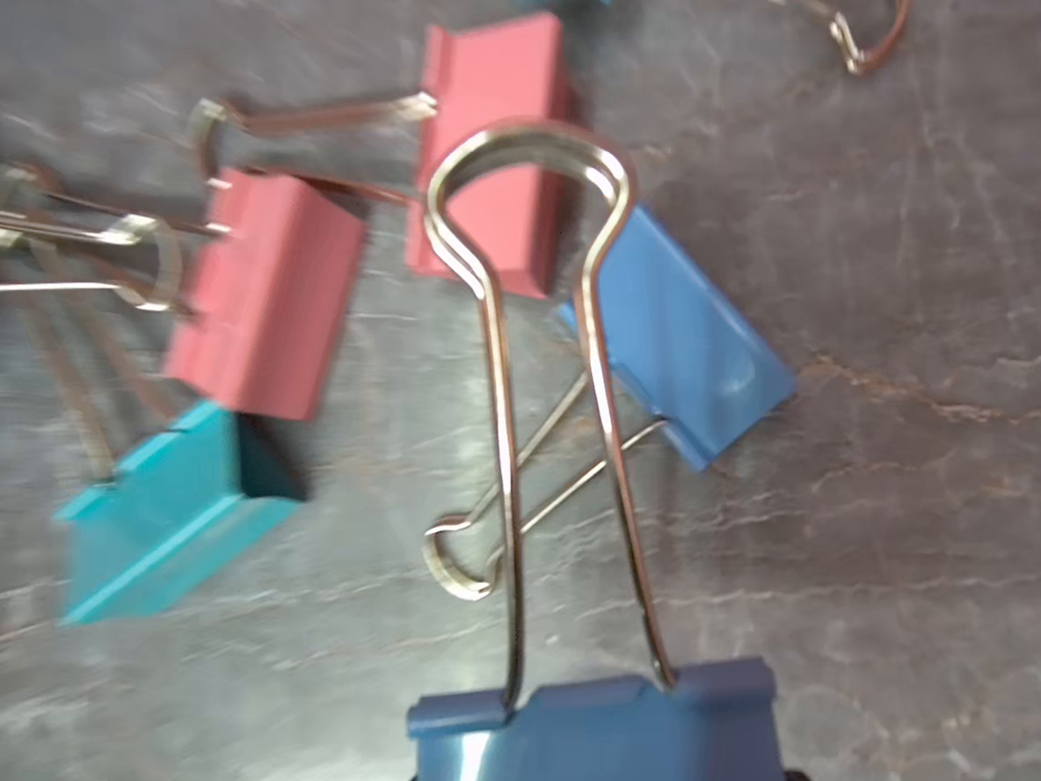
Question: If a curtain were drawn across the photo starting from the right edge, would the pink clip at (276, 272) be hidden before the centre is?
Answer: No.

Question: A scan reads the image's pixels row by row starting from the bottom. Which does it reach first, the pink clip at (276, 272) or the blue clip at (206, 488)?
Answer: The blue clip.

